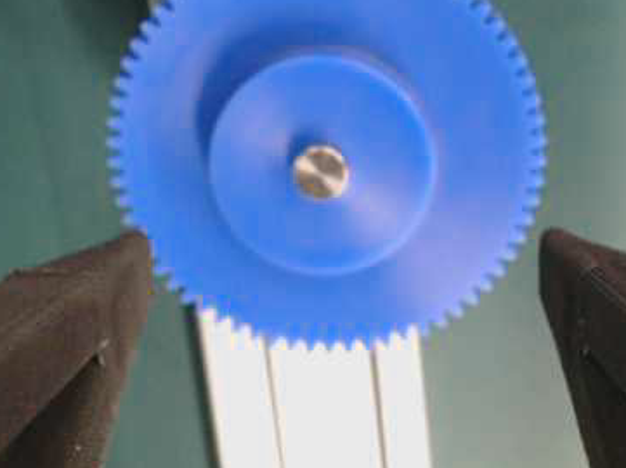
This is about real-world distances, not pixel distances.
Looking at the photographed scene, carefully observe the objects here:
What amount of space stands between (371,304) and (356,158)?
32 millimetres

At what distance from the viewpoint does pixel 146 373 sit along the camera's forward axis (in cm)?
35.4

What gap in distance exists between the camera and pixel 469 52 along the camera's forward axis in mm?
208

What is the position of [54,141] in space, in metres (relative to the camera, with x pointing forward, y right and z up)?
(0.334, -0.077, 0.028)

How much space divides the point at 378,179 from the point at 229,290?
0.132 feet

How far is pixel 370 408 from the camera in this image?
33.1cm

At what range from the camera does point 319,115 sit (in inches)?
8.09

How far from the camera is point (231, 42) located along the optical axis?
212 millimetres

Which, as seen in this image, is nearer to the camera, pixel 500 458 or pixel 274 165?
pixel 274 165

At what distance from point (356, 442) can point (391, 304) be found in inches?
4.79

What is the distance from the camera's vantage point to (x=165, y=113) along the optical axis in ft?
0.717

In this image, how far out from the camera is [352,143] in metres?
0.207

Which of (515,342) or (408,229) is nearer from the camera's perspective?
(408,229)

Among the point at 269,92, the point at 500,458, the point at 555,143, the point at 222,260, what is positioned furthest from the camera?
the point at 500,458

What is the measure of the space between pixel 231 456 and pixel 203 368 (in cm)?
2.9

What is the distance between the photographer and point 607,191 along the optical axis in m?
0.324

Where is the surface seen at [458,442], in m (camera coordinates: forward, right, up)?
(0.353, 0.047, -0.067)

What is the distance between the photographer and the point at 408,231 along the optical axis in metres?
0.215

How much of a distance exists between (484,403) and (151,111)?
0.174 metres

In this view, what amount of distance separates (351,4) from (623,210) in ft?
0.495

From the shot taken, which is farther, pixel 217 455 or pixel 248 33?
pixel 217 455

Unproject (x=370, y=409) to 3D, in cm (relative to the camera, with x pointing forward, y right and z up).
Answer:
(33.1, 1.7, -5.3)

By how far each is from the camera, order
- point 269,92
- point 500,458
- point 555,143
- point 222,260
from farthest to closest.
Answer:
point 500,458 > point 555,143 > point 222,260 > point 269,92
